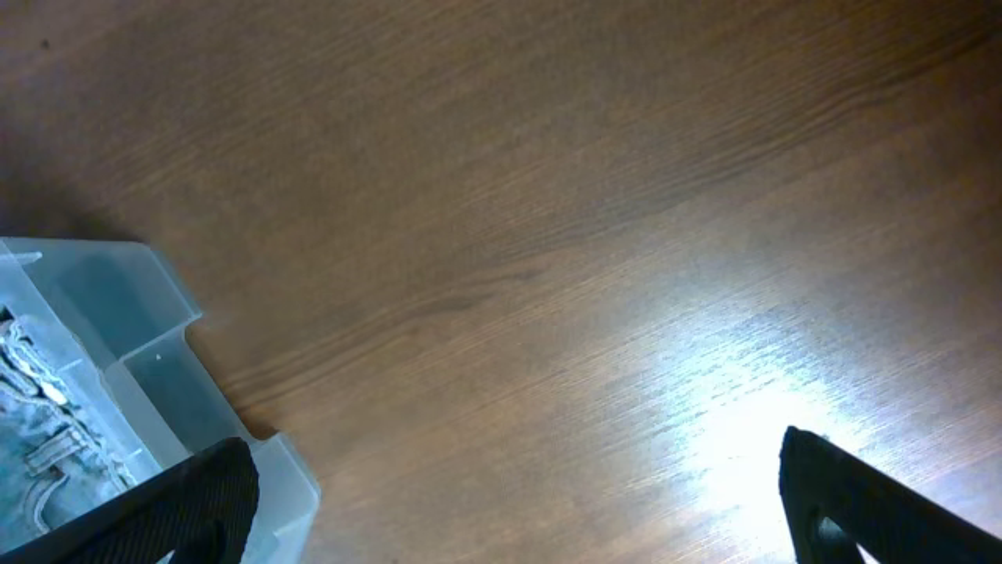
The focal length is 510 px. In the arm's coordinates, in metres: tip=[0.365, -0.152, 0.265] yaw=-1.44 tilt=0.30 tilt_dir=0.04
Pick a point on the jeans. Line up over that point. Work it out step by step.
Jeans: pixel (64, 475)
Going straight down, the gripper lands at: (487, 278)
Error right in the picture ≈ -0.236 m
Error up in the picture ≈ -0.100 m
Picture right, in the arm's axes = (cos(yaw), sin(yaw)) = (cos(-1.44), sin(-1.44)) = (0.130, -0.991)
Picture up, in the arm's axes = (-sin(yaw), cos(yaw)) = (0.991, 0.130)
Move = error right * picture right + error up * picture up = -0.236 * (0.130, -0.991) + (-0.100) * (0.991, 0.130) = (-0.130, 0.221) m
Target = tip + move = (0.365, -0.152) + (-0.130, 0.221) = (0.235, 0.069) m
Length of the move = sqrt((-0.130)^2 + 0.221^2) = 0.256 m
Lined up before the move (within 0.02 m)? 0.256 >= 0.02, so no
